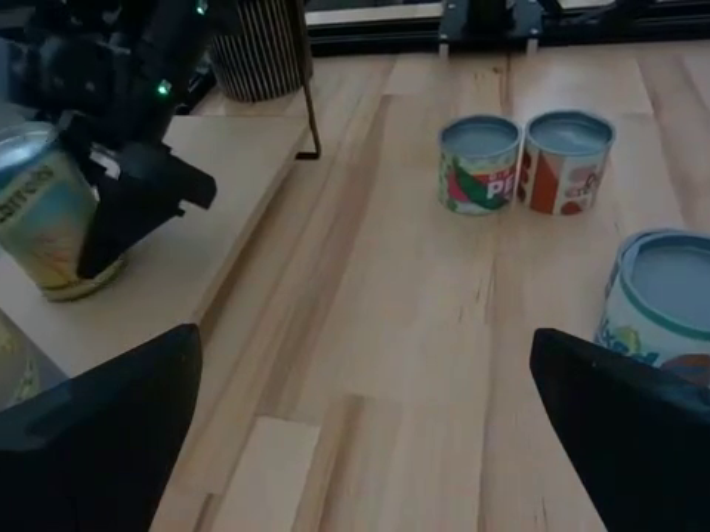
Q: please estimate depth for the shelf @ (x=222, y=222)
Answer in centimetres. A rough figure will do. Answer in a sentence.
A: The distance between the lens and the shelf @ (x=222, y=222) is 37 centimetres.
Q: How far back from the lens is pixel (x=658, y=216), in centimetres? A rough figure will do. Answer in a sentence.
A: The depth at pixel (x=658, y=216) is 38 centimetres.
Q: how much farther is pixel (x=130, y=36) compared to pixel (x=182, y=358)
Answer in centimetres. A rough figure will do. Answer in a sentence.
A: The depth gap between pixel (x=182, y=358) and the farther pixel (x=130, y=36) is 21 centimetres.
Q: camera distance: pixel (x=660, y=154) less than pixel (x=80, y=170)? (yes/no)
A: no
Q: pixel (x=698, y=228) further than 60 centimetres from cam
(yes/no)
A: no
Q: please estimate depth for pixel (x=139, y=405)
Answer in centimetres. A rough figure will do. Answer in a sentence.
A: The range from the camera to pixel (x=139, y=405) is 8 centimetres.
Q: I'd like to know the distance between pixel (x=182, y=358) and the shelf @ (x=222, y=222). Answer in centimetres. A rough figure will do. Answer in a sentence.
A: Pixel (x=182, y=358) and the shelf @ (x=222, y=222) sit about 29 centimetres from each other.
